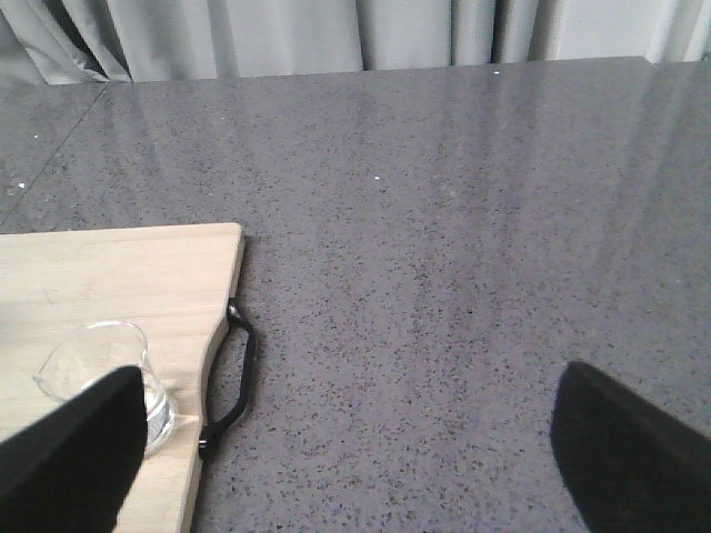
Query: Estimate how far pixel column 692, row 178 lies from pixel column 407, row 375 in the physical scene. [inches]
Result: 13.0
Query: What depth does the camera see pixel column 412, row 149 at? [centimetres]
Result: 53.8
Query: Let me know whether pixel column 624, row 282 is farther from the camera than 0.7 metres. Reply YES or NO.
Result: NO
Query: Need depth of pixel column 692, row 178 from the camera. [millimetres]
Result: 480
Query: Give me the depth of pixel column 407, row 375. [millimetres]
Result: 333
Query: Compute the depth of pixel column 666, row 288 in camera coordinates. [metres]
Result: 0.380
